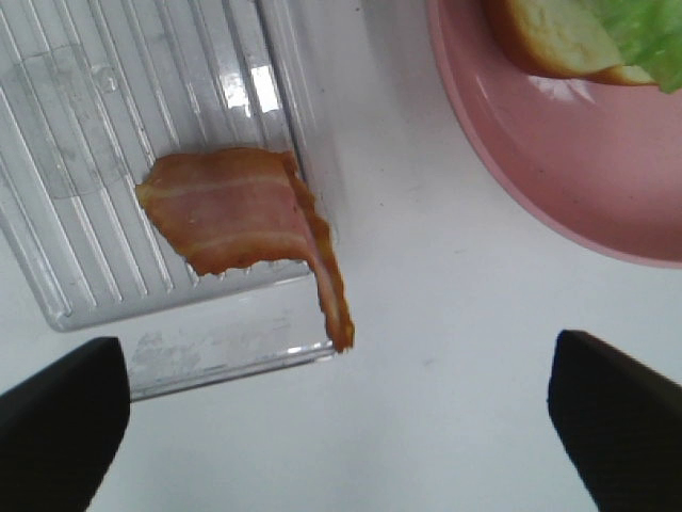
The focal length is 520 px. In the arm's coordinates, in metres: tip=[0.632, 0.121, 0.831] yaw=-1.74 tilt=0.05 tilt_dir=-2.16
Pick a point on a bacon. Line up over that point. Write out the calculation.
Bacon: pixel (232, 208)
Going straight down, the gripper lands at: (335, 339)
Error right in the picture: about -0.035 m
Error up in the picture: about 0.007 m
Picture right, in the arm's axes = (cos(yaw), sin(yaw)) = (cos(-1.74), sin(-1.74)) = (-0.168, -0.986)
Picture up, in the arm's axes = (-sin(yaw), cos(yaw)) = (0.986, -0.168)
Move = error right * picture right + error up * picture up = -0.035 * (-0.168, -0.986) + 0.007 * (0.986, -0.168) = (0.013, 0.033) m
Goal = tip + move = (0.632, 0.121) + (0.013, 0.033) = (0.645, 0.154) m
Distance to move = sqrt(0.013^2 + 0.033^2) = 0.035 m
Lined up before moving (within 0.02 m)? 0.035 >= 0.02, so no
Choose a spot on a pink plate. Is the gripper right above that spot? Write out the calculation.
Pink plate: pixel (586, 154)
Going straight down, the gripper lands at: (335, 339)
Error right in the picture: about 0.100 m
Error up in the picture: about 0.029 m
Picture right, in the arm's axes = (cos(yaw), sin(yaw)) = (cos(-1.74), sin(-1.74)) = (-0.168, -0.986)
Picture up, in the arm's axes = (-sin(yaw), cos(yaw)) = (0.986, -0.168)
Move = error right * picture right + error up * picture up = 0.100 * (-0.168, -0.986) + 0.029 * (0.986, -0.168) = (0.012, -0.103) m
Goal = tip + move = (0.632, 0.121) + (0.012, -0.103) = (0.644, 0.018) m
Distance to move = sqrt(0.012^2 + (-0.103)^2) = 0.104 m
Lined up (within 0.02 m)? 0.104 >= 0.02, so no
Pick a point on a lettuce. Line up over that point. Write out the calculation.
Lettuce: pixel (645, 27)
Going straight down, the gripper lands at: (335, 339)
Error right in the picture: about 0.097 m
Error up in the picture: about 0.074 m
Picture right, in the arm's axes = (cos(yaw), sin(yaw)) = (cos(-1.74), sin(-1.74)) = (-0.168, -0.986)
Picture up, in the arm's axes = (-sin(yaw), cos(yaw)) = (0.986, -0.168)
Move = error right * picture right + error up * picture up = 0.097 * (-0.168, -0.986) + 0.074 * (0.986, -0.168) = (0.057, -0.108) m
Goal = tip + move = (0.632, 0.121) + (0.057, -0.108) = (0.689, 0.013) m
Distance to move = sqrt(0.057^2 + (-0.108)^2) = 0.122 m
Lined up before moving (within 0.02 m)? 0.122 >= 0.02, so no
